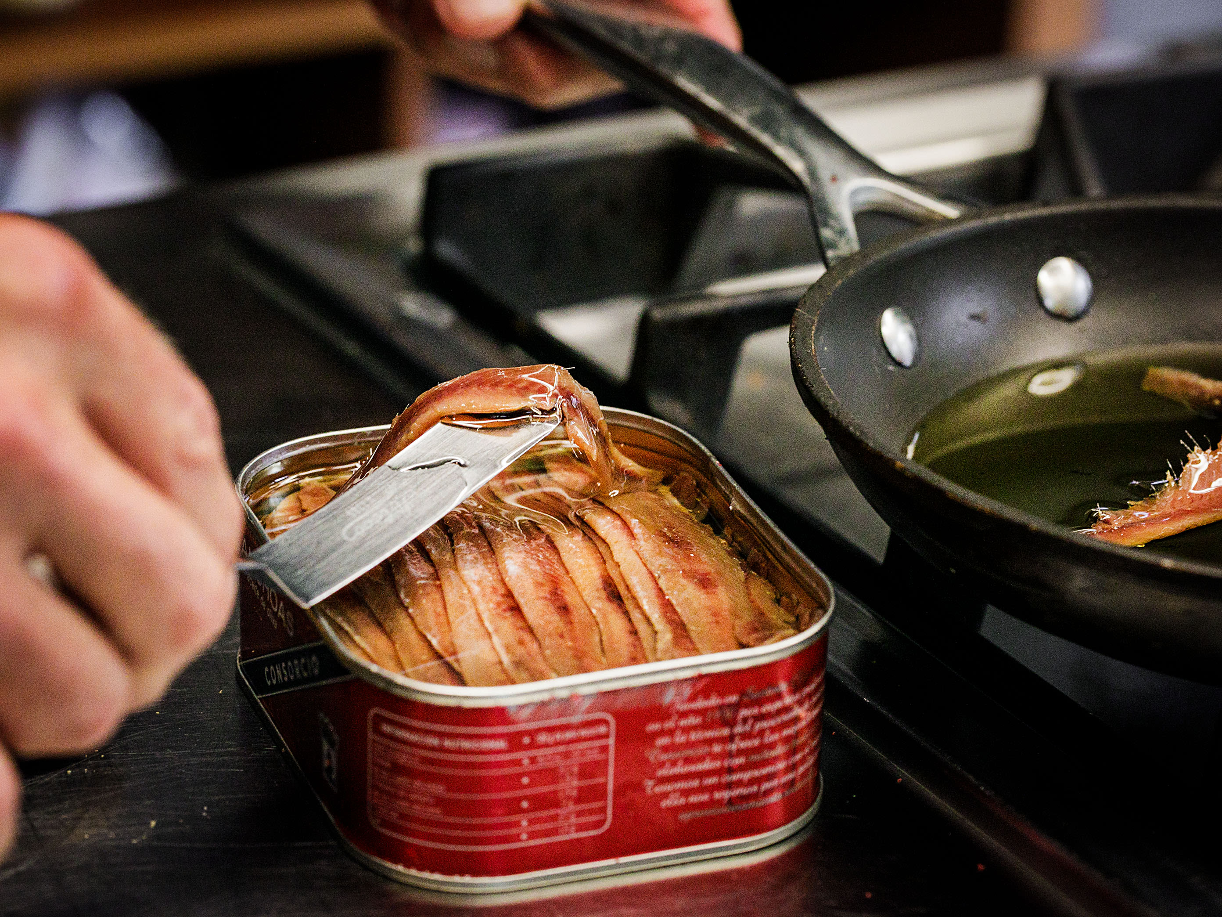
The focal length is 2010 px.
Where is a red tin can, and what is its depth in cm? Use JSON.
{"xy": [551, 731], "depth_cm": 40.9}
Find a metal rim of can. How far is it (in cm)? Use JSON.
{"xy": [598, 676], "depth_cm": 40.4}
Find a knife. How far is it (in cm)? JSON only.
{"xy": [389, 507], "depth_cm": 44.4}
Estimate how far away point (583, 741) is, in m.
0.411
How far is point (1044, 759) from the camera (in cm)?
46.0
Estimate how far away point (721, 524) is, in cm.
48.1
